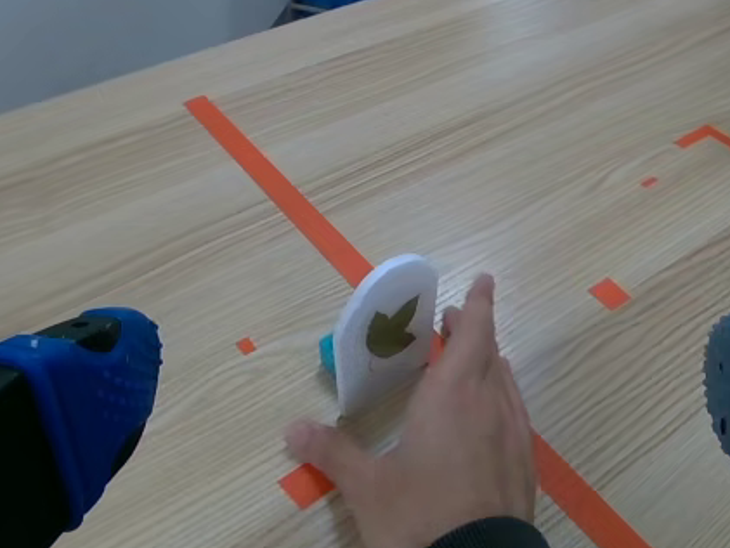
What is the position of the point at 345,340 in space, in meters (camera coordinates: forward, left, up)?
(0.308, 0.008, -0.030)

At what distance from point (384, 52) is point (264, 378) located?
1.127ft

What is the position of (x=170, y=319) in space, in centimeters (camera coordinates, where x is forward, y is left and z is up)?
(38.9, 11.0, -2.7)

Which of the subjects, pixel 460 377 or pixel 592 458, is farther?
pixel 592 458

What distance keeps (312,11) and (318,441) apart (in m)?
1.85

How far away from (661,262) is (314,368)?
230 mm

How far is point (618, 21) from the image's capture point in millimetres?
641

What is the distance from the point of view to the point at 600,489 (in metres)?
0.32

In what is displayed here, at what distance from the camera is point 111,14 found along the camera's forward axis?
1.21 meters

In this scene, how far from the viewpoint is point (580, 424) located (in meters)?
0.34

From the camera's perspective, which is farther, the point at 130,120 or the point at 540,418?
the point at 130,120

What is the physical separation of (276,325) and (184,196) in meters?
0.13

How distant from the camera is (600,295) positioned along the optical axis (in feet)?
1.34

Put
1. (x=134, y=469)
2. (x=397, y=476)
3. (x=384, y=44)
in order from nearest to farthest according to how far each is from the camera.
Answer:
(x=397, y=476) → (x=134, y=469) → (x=384, y=44)

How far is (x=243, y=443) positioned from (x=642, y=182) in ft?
1.08

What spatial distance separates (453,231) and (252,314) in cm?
14.1

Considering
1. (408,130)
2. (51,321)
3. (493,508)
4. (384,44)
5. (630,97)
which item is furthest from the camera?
(384,44)

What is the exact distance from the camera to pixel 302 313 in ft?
1.29

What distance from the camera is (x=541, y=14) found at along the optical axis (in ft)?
2.13

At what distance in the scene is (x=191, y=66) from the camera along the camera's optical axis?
0.57 meters

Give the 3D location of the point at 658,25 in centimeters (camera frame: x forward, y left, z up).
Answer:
(64.0, -27.4, 23.2)

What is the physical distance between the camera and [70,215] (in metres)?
0.45

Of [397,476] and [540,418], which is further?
[540,418]
